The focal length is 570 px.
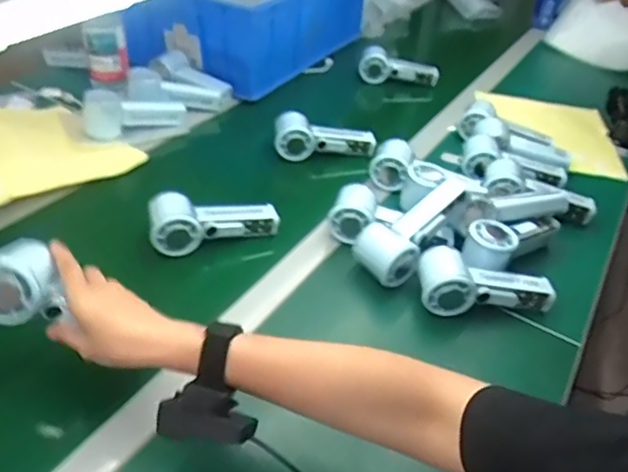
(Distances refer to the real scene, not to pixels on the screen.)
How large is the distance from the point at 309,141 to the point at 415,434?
56.6 centimetres

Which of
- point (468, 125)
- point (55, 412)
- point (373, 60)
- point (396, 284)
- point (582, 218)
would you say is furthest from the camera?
point (373, 60)

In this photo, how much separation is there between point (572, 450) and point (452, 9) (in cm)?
178.6

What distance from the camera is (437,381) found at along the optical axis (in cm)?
37.7

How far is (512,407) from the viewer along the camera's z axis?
347 millimetres

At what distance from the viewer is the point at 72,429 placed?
0.548m

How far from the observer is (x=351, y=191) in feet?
2.369

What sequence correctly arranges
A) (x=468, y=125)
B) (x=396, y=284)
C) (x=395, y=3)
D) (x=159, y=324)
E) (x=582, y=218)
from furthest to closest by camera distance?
(x=395, y=3), (x=468, y=125), (x=582, y=218), (x=396, y=284), (x=159, y=324)

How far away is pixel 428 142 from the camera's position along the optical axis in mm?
1133

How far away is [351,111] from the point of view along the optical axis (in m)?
1.283

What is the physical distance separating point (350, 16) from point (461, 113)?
19.98 inches

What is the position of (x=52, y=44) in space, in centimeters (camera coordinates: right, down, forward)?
(-49.3, -36.1, 106.6)

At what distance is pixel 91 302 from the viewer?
1.519 ft

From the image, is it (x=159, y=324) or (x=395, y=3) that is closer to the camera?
(x=159, y=324)

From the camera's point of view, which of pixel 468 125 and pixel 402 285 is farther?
pixel 468 125

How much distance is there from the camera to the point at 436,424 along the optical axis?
38.0cm

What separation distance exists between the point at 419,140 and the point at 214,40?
0.449m

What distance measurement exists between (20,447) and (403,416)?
14.96 inches

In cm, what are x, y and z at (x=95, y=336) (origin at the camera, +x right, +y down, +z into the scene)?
(-17.5, 8.1, 45.4)

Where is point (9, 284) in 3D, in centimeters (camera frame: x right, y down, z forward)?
(-25.5, 4.0, 47.4)

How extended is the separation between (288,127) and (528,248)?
0.395 metres

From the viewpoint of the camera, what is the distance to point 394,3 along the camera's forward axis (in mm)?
1488

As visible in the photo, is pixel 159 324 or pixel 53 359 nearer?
pixel 159 324
